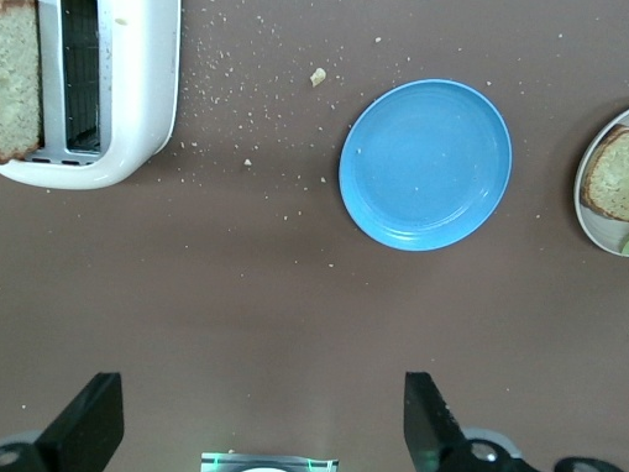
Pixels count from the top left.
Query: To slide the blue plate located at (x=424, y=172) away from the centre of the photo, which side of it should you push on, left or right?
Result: Left.
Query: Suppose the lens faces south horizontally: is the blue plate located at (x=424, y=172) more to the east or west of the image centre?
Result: West.
